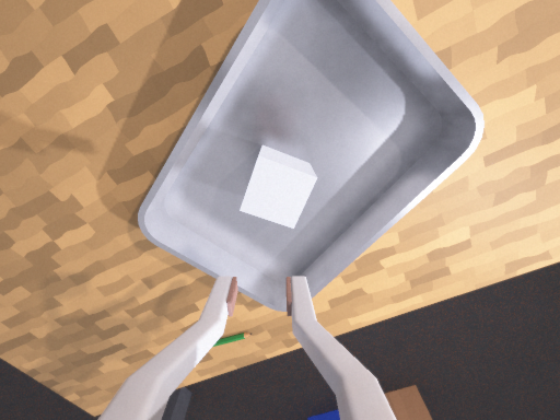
Which one is deeper in the image, the point at (335,323) or the tray @ (321,114)? Answer in a sentence.
=> Out of the tray @ (321,114) and the point at (335,323), the one further from the camera is the point at (335,323).
Estimate depth: the cube @ (278,187). Give it in m. Answer in a sentence.
=> Looking through the camera, the cube @ (278,187) is about 0.21 m away.
Estimate the distance between the camera and the point at (494,135). Give it in m. Answer in a sentence.
=> The camera sees the point at (494,135) at a depth of 0.25 m.
